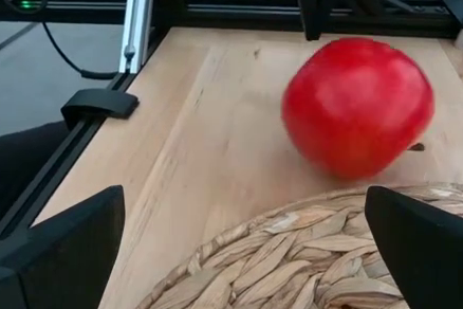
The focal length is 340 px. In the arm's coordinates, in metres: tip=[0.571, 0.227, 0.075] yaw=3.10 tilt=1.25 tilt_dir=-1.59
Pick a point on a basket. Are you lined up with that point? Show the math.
Basket: pixel (290, 271)
Going straight down, the gripper lands at: (252, 299)
Offset right in the picture ~ 0.018 m
Offset up in the picture ~ 0.013 m
Picture right, in the arm's axes = (cos(yaw), sin(yaw)) = (cos(3.10), sin(3.10)) = (-0.999, 0.042)
Picture up, in the arm's axes = (-sin(yaw), cos(yaw)) = (-0.042, -0.999)
Move = offset right * picture right + offset up * picture up = 0.018 * (-0.999, 0.042) + 0.013 * (-0.042, -0.999) = (-0.019, -0.012) m
Target = tip + move = (0.571, 0.227) + (-0.019, -0.012) = (0.552, 0.215) m
Distance to move = sqrt((-0.019)**2 + (-0.012)**2) = 0.022 m
Lined up (within 0.02 m)? 0.022 >= 0.02, so no
